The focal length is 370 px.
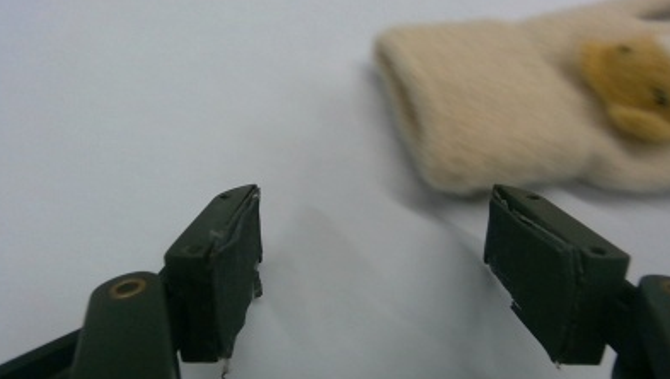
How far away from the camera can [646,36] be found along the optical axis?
0.120 m

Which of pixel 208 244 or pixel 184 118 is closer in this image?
pixel 208 244

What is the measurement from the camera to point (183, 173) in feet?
0.420

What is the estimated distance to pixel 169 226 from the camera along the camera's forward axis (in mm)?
118

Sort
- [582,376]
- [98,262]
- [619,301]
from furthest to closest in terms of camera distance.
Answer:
[98,262] → [582,376] → [619,301]

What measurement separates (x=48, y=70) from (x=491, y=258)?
185 mm

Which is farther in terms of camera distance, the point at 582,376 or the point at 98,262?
the point at 98,262

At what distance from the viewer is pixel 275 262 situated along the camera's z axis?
11.2cm

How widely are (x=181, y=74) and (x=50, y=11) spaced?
8.6 cm

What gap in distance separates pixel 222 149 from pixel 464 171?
0.271ft

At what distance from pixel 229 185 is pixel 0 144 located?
87 mm

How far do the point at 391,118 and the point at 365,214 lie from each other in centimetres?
4.2

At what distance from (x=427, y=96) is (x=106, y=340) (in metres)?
0.099

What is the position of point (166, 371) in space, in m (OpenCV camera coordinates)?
(-0.022, 0.023, 0.048)

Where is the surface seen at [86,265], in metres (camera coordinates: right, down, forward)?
(-0.074, 0.023, 0.111)

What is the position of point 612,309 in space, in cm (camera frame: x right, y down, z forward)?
(4.8, 2.1, 6.3)

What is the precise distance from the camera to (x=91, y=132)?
0.452ft

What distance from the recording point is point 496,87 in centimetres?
11.7

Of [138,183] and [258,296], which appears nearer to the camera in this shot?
[258,296]

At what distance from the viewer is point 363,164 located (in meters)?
0.129

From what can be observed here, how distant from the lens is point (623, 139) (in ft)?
0.389

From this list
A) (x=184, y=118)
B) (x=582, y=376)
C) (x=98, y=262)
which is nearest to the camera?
(x=582, y=376)

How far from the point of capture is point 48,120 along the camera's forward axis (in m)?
0.141
